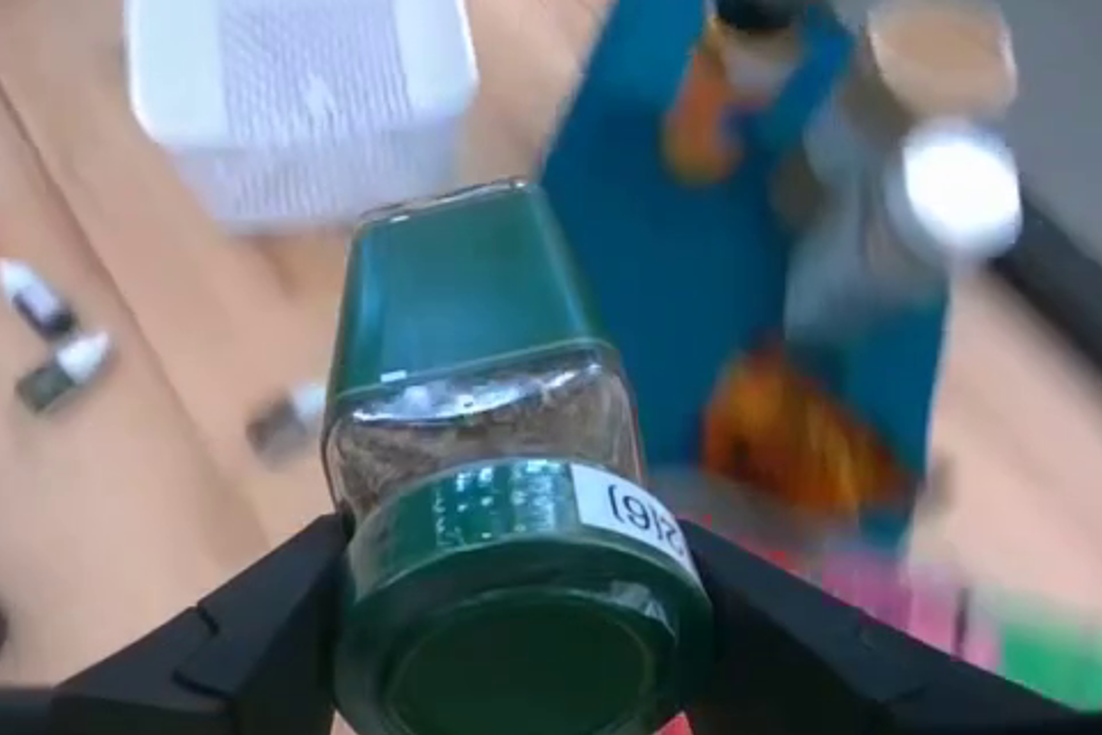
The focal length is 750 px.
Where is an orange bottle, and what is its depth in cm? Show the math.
Position in the image: (747, 53)
Opposite edges: (690, 69), (768, 103)
Size in pixels = sqrt((768 - 690)^2 + (103 - 69)^2) = 85 px
True size: about 3.9 cm
Distance = focal length * true size / size in pixels = 750 * 3.9 / 85 = 34.4 cm
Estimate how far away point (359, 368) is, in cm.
10.9
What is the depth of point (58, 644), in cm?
32.1
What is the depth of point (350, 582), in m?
0.08
